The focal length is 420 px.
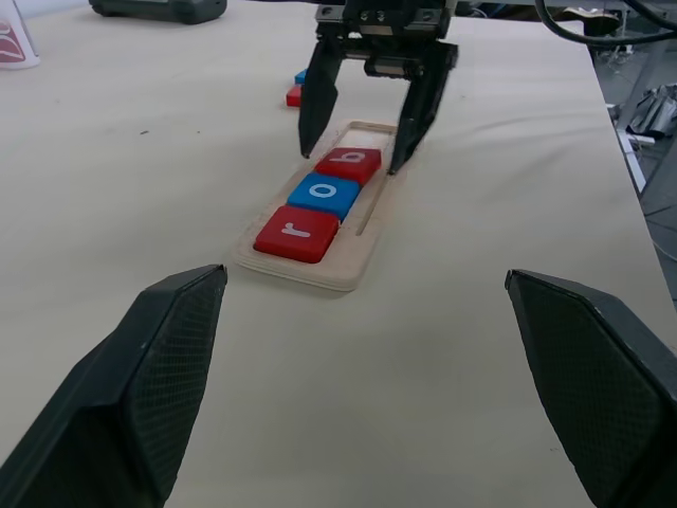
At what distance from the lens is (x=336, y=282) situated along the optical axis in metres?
0.185

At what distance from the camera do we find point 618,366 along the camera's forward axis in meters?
0.064

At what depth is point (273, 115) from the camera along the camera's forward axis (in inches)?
13.38

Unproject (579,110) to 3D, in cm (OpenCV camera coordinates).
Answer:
(20.9, -12.9, 35.8)

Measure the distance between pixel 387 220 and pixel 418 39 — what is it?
9.8 cm

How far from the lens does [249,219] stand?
0.227m

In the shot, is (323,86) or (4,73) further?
(4,73)

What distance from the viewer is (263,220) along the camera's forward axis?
219mm

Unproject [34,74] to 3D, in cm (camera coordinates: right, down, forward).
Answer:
(-32.8, -19.8, 44.1)

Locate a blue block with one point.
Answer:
(303, 76)

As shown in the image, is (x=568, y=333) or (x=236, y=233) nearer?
(x=568, y=333)

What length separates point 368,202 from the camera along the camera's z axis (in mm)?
232

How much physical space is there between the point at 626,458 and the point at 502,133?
0.977 ft

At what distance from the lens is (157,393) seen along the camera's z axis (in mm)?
64

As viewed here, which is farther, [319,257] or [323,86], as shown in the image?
[323,86]

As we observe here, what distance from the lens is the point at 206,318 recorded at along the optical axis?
0.086 metres

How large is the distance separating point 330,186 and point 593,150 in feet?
0.683

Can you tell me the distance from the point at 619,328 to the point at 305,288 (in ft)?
0.438

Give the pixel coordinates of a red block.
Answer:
(295,96)
